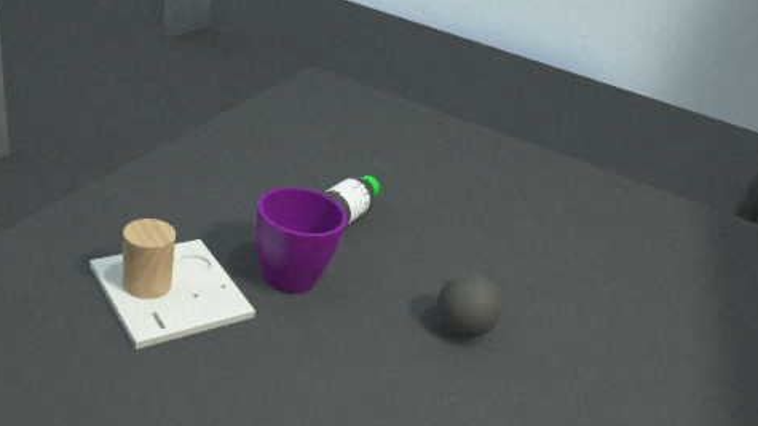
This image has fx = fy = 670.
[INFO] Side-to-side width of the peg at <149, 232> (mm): 47
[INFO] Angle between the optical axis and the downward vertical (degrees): 60
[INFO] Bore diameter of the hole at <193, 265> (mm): 36
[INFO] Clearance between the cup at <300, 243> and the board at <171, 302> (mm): 34
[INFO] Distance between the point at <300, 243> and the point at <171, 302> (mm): 137
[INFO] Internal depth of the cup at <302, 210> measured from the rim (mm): 80
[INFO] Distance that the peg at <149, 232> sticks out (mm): 62
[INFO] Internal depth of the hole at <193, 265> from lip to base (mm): 4
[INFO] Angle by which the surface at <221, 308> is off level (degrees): 0
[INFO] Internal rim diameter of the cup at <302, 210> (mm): 83
